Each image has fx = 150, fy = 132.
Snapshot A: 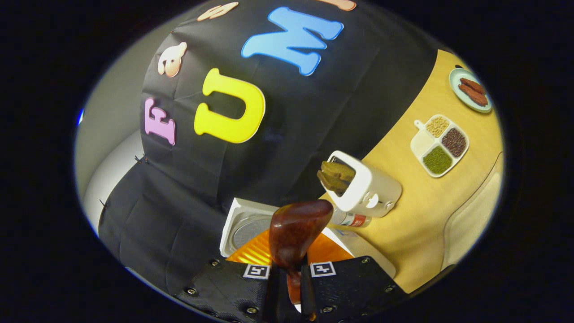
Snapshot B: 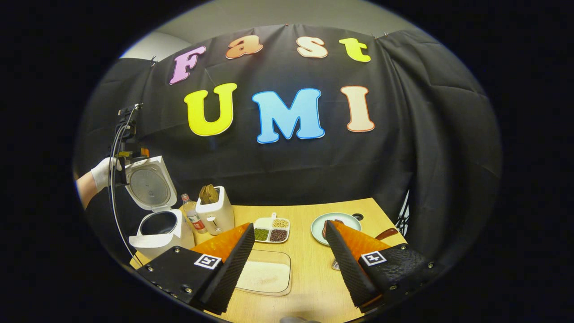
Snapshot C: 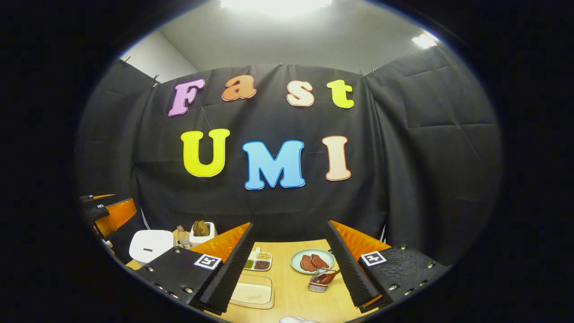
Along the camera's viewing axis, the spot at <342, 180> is eighty-eight centimetres out.
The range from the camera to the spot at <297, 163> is eighty-five centimetres.
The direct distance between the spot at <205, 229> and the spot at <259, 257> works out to twenty-nine centimetres.
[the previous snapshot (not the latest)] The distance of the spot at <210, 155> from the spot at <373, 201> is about ninety-four centimetres.
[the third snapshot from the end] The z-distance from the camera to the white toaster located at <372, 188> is twenty-six centimetres.
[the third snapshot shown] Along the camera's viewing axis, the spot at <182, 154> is seventy-four centimetres out.
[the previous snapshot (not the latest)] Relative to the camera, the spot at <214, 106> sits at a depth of sixty-five centimetres.
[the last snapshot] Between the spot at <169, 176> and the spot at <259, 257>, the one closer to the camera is the spot at <259, 257>.
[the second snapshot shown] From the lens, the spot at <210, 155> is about seventy-two centimetres away.
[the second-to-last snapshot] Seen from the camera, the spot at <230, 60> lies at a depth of fifty-eight centimetres.
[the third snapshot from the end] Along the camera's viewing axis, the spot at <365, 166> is twenty-nine centimetres out.
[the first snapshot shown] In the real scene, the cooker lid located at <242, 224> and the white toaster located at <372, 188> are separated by thirty centimetres, point to point.
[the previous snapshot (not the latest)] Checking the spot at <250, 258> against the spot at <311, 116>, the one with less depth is the spot at <250, 258>.
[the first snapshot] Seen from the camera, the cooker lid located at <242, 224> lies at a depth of twenty-nine centimetres.
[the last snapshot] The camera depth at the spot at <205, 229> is fifty-two centimetres.
